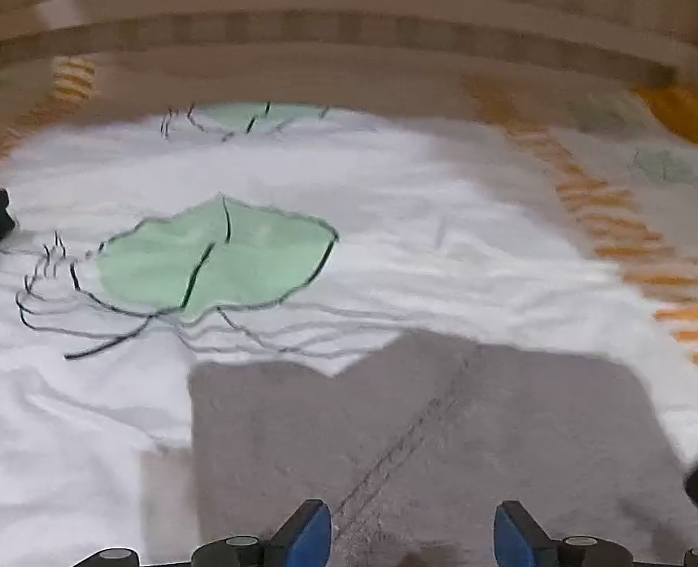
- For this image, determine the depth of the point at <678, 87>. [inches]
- The point at <678, 87> sits about 44.1 in away.
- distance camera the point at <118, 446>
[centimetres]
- The point at <118, 446> sits about 28.6 cm away.
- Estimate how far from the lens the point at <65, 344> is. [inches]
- It's roughly 14.4 in from the lens.
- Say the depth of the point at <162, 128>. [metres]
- Depth: 0.844 m.
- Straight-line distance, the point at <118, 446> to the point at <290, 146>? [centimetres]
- roughly 53.0 cm
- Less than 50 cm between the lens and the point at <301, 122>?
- no
